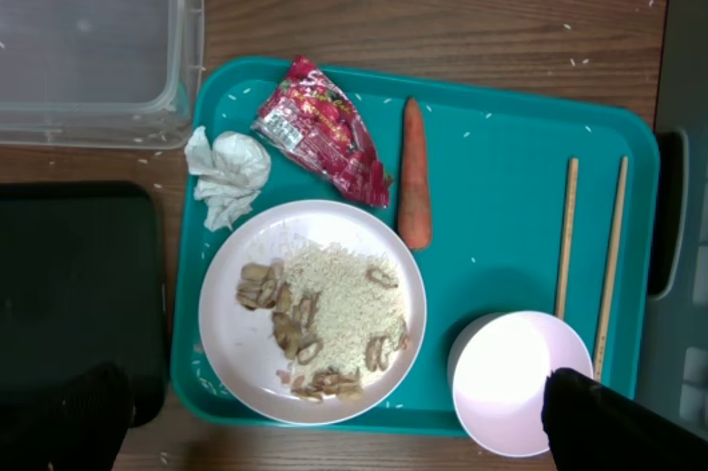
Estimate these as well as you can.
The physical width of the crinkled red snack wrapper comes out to 6.0 cm.
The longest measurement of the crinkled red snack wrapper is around 11.9 cm.
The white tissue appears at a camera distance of 33.2 cm.
